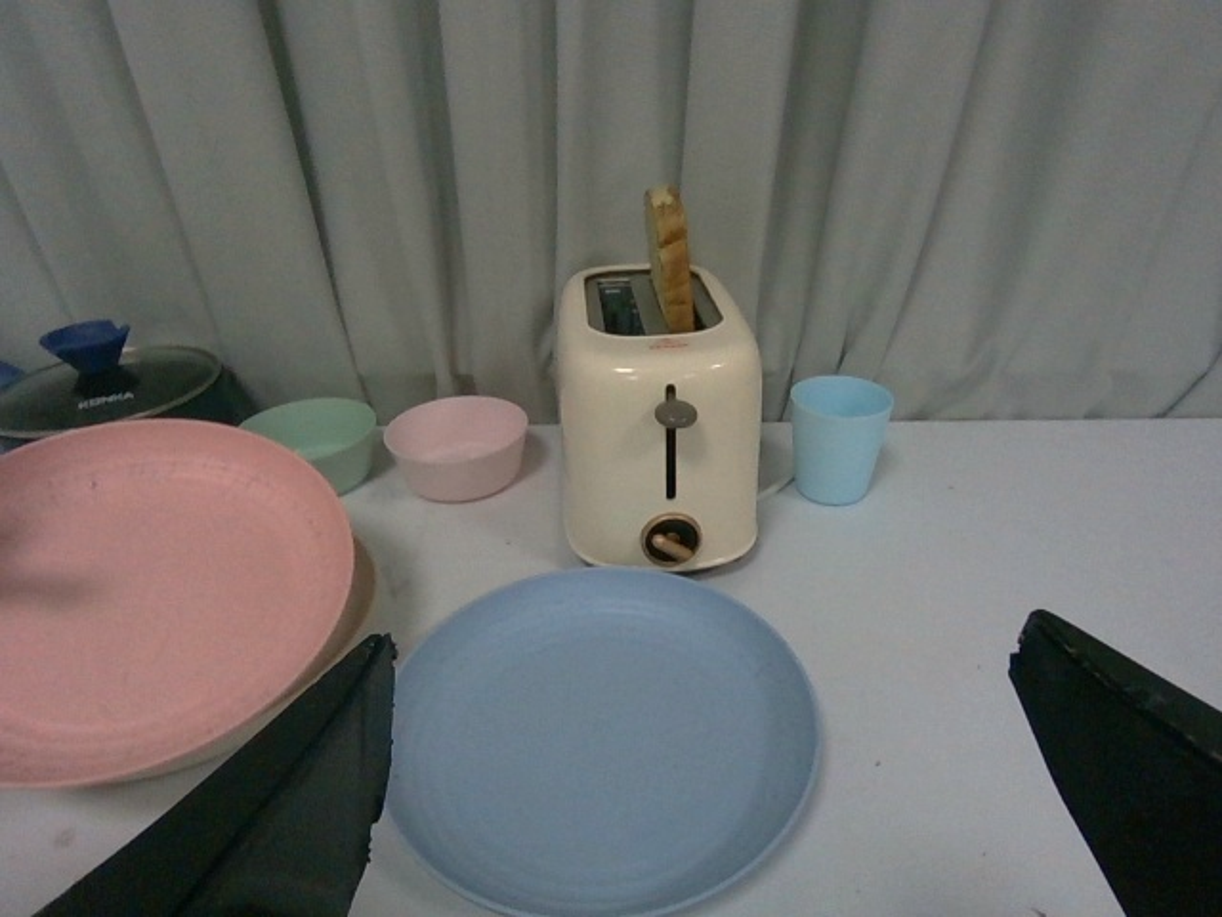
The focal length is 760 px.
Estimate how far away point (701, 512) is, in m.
0.495
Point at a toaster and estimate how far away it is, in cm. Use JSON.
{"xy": [659, 405], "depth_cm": 44.8}
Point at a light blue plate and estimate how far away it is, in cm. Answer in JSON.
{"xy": [608, 726], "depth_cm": 41.1}
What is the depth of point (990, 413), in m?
0.721
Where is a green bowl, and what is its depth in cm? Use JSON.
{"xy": [329, 430], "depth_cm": 68.5}
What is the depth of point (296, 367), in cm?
68.5
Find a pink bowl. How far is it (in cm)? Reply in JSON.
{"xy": [451, 469], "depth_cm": 59.7}
